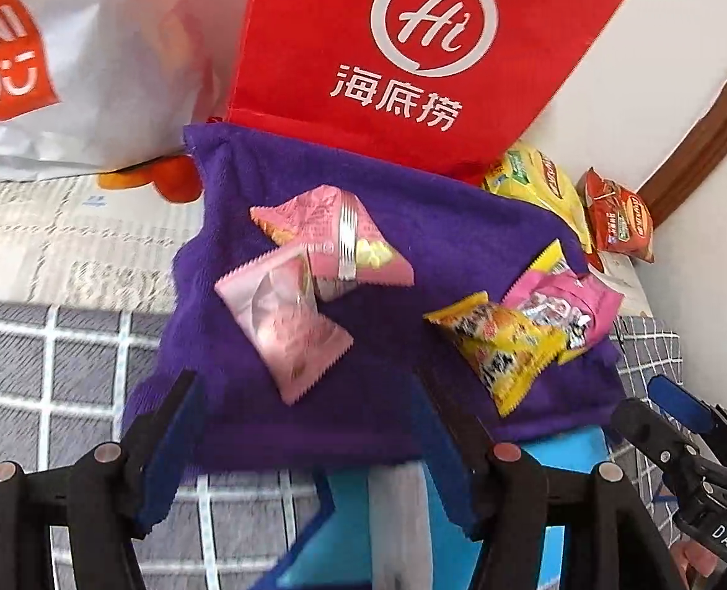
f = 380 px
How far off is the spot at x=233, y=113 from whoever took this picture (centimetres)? The spot at x=233, y=113 sits about 23.4 cm away.
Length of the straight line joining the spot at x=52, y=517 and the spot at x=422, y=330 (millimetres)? approx 234 mm
